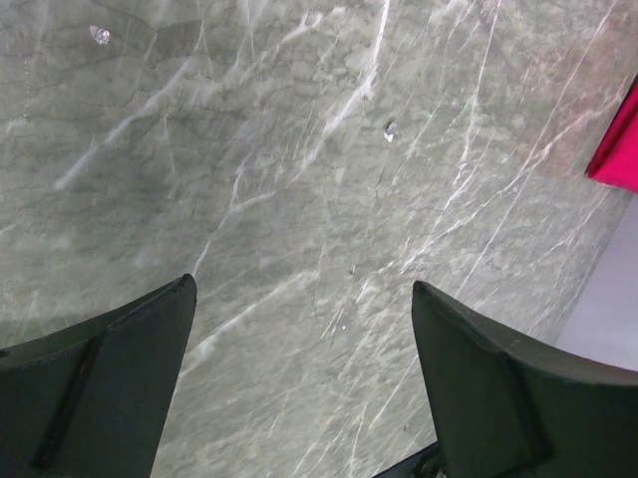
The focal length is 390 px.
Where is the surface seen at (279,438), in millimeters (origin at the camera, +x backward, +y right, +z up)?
(-341, -33, -174)

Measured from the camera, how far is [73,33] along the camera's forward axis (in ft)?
0.491

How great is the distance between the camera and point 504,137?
349 mm

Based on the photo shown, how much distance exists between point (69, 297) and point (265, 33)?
16.2 centimetres

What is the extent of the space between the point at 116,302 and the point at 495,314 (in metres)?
0.457

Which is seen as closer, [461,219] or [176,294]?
[176,294]

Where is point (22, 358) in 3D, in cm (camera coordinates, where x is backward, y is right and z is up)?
(-7.2, -5.5, -2.2)

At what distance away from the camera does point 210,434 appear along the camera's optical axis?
289mm

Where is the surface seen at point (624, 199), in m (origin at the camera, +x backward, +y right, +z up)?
(-0.617, 0.491, 0.067)

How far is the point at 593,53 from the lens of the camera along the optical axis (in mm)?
377

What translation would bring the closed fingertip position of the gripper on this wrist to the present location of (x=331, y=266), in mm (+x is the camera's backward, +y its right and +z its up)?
(-138, 16, -1)

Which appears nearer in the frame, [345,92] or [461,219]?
[345,92]

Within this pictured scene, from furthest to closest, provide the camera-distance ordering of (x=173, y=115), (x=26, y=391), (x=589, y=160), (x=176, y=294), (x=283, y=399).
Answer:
(x=589, y=160) → (x=283, y=399) → (x=173, y=115) → (x=176, y=294) → (x=26, y=391)

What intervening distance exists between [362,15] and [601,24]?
29.2 cm

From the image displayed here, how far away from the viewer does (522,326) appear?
583 mm

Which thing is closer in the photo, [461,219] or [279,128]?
[279,128]

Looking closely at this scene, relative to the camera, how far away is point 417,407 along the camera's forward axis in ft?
1.586

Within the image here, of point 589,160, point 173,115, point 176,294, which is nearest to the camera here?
point 176,294

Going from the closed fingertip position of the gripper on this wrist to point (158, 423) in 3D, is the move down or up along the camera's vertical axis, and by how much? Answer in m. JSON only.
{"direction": "down", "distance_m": 0.037}

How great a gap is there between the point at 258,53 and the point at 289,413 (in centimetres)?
28.0

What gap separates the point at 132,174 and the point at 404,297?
0.258 metres

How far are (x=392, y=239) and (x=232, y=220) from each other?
5.62 inches

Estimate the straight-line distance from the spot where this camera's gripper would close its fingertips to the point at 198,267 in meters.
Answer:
0.098

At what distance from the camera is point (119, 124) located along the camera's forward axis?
0.171 metres

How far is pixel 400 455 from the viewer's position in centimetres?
52.0

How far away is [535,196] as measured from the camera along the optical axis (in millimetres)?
432

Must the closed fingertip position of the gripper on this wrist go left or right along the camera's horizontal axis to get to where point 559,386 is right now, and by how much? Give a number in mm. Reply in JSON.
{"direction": "right", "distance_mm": 42}
